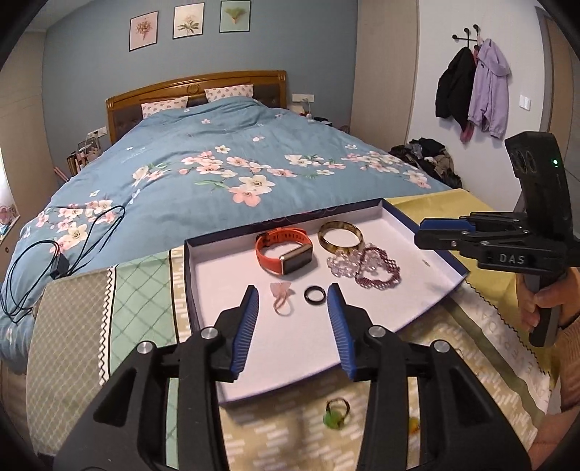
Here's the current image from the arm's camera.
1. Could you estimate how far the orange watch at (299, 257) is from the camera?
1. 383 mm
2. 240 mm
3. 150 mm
2
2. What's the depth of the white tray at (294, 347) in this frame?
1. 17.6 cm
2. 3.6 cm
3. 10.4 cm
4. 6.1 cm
1
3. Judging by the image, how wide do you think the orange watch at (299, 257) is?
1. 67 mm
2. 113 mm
1
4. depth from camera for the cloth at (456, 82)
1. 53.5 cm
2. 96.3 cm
2
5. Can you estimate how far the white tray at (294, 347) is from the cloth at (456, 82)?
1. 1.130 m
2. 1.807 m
2
